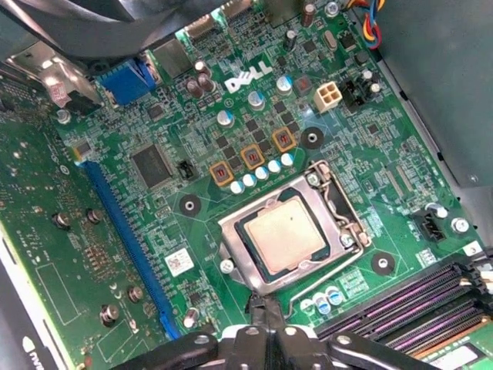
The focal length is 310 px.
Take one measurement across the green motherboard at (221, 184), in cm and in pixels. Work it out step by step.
True span ≈ 18.3 cm
Edge pixels: (17, 253), (410, 121)
Span in the image = √((410 - 17)² + (253 - 121)²) = 415 px
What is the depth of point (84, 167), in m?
0.160
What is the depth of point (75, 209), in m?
0.134
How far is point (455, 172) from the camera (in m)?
0.164
